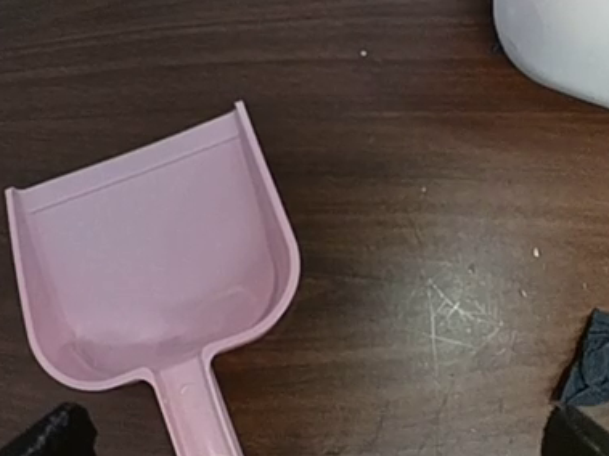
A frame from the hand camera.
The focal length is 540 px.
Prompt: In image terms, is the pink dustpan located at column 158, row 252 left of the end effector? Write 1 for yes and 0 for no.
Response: 1

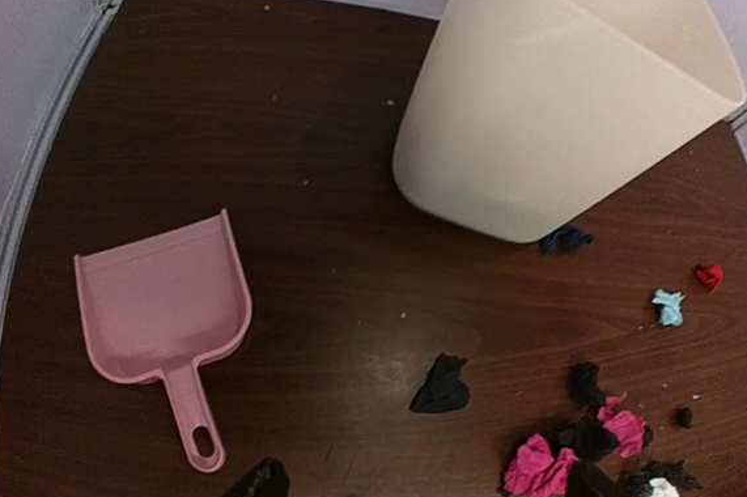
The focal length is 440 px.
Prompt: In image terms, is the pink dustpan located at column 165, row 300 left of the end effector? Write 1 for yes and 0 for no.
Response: 1

